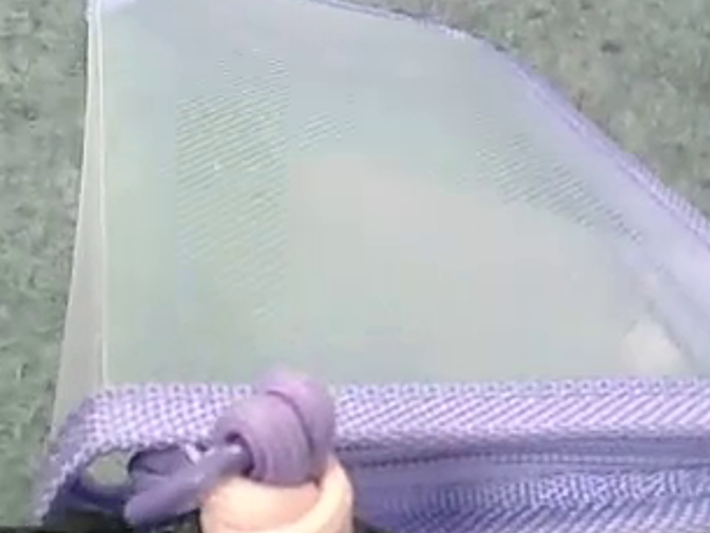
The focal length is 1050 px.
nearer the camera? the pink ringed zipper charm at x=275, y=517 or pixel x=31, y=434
The pink ringed zipper charm at x=275, y=517.

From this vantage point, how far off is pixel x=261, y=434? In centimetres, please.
10.4 cm.

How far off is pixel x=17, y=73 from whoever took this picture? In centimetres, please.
31.6 cm.

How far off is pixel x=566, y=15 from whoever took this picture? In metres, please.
0.343 m.

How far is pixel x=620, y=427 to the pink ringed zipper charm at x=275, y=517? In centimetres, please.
6.6 cm.

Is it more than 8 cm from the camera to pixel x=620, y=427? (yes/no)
Yes.

